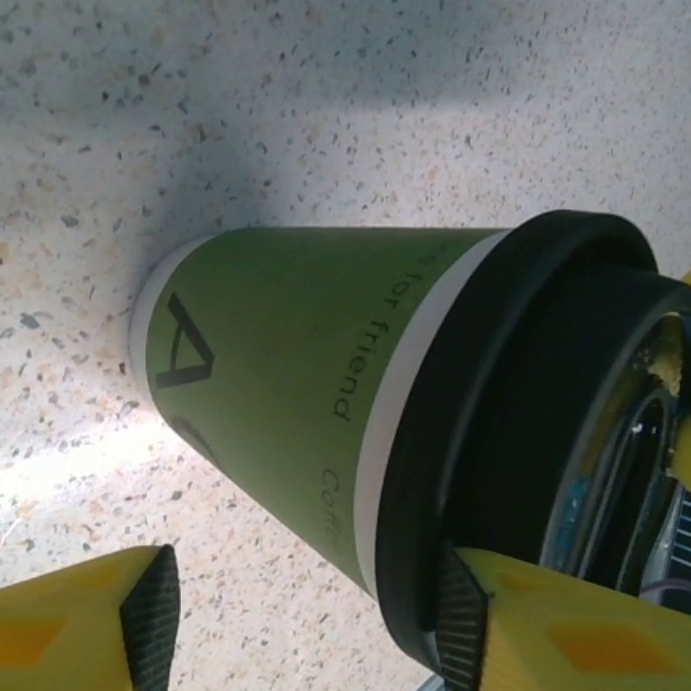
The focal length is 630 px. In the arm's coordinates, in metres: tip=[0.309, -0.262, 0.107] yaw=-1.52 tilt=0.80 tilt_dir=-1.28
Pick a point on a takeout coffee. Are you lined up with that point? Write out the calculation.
Takeout coffee: at (280, 367)
Spot straight below the gripper: (43, 405)
Error right in the image ≈ 0.018 m
Error up in the image ≈ 0.023 m
Image right, in the arm's axes = (cos(yaw), sin(yaw)) = (cos(-1.52), sin(-1.52)) = (0.051, -0.999)
Image up, in the arm's axes = (-sin(yaw), cos(yaw)) = (0.999, 0.051)
Move = error right × image right + error up × image up = 0.018 × (0.051, -0.999) + 0.023 × (0.999, 0.051) = (0.024, -0.017) m
Goal = tip + move = (0.309, -0.262) + (0.024, -0.017) = (0.333, -0.279) m
Length of the move = √(0.024² + (-0.017)²) = 0.029 m
Lined up (within 0.02 m)? 0.029 ≥ 0.02, so no
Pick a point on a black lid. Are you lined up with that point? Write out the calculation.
Black lid: at (487, 384)
Spot straight below the gripper: (43, 405)
Error right in the image ≈ 0.021 m
Error up in the image ≈ 0.029 m
Image right, in the arm's axes = (cos(yaw), sin(yaw)) = (cos(-1.52), sin(-1.52)) = (0.051, -0.999)
Image up, in the arm's axes = (-sin(yaw), cos(yaw)) = (0.999, 0.051)
Move = error right × image right + error up × image up = 0.021 × (0.051, -0.999) + 0.029 × (0.999, 0.051) = (0.030, -0.019) m
Goal = tip + move = (0.309, -0.262) + (0.030, -0.019) = (0.339, -0.281) m
Length of the move = √(0.030² + (-0.019)²) = 0.036 m
Lined up (within 0.02 m)? 0.036 ≥ 0.02, so no
